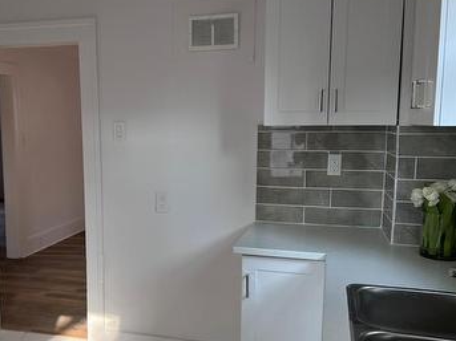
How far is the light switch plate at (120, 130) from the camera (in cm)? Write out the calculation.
Edges: (119, 120), (119, 140)
Physical size ~ 11.8 cm
Apparent size = 140 - 120 = 20 px
Focal length ~ 470 px
Depth = focal length * physical size / apparent size = 470 * 11.8 / 20 = 277.3 cm
